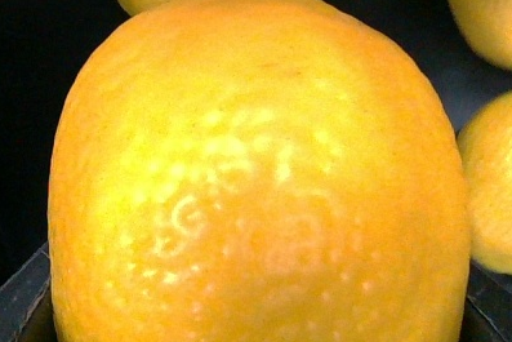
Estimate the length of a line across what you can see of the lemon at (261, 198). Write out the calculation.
Physical size ~ 5.9 cm
Opposite edges: (48, 198), (466, 198)
Size in pixels = 466 - 48 = 418 px
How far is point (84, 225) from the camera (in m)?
0.07
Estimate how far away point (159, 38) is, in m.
0.07
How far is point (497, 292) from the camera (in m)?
0.08
